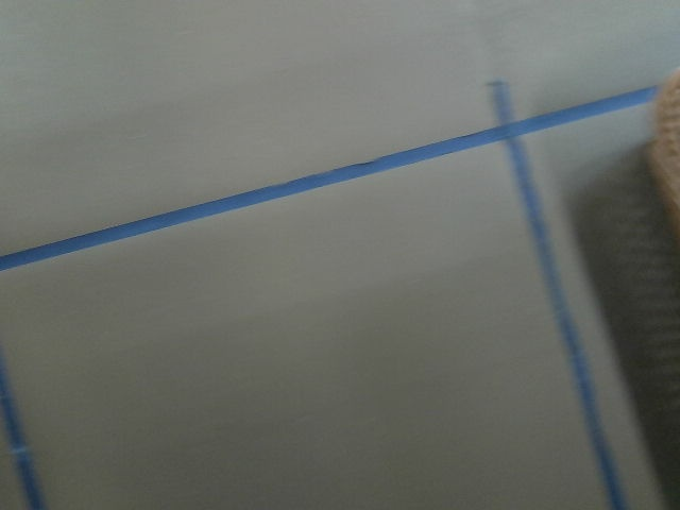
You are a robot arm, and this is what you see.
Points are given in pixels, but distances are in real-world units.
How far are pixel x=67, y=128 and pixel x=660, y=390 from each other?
460 millimeters

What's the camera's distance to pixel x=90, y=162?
356 millimeters

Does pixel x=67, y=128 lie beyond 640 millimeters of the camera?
No

